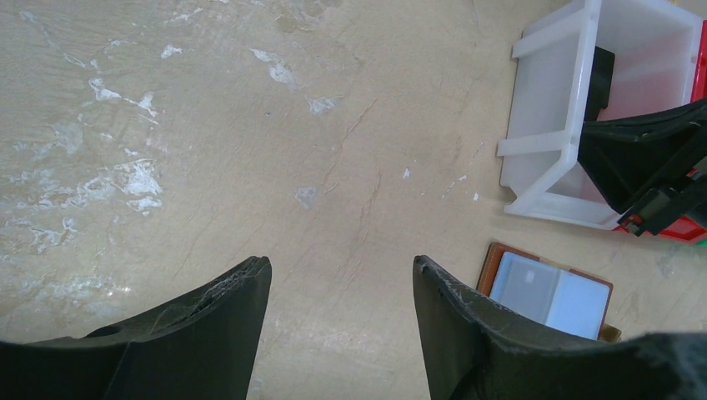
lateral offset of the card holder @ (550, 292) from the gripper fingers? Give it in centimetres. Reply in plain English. Seen from the wrist camera, the card holder @ (550, 292) is offset from the fingertips by 19.2 cm to the right.
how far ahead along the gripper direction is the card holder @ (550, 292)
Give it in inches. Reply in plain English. Depth-wise, along the approach, the card holder @ (550, 292) lies in front of the fingers by 3.4 in.
